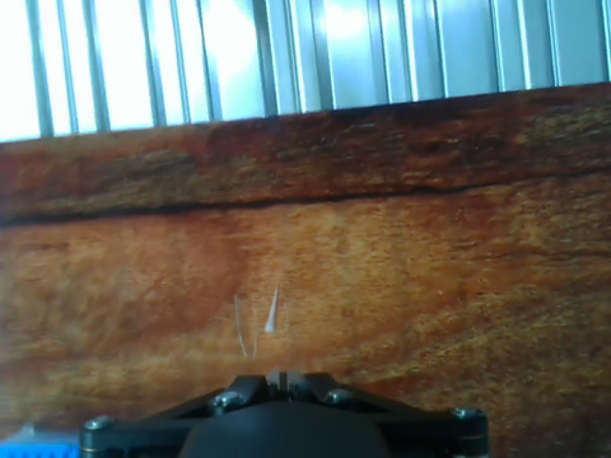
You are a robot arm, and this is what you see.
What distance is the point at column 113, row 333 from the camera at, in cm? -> 41.3 centimetres
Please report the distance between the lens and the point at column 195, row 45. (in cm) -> 40.8 centimetres
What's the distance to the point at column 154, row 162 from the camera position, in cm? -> 40.9 centimetres
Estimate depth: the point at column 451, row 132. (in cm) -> 41.2 centimetres
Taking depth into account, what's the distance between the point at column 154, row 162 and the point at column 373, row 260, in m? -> 0.172 metres
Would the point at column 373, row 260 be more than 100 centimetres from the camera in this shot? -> no
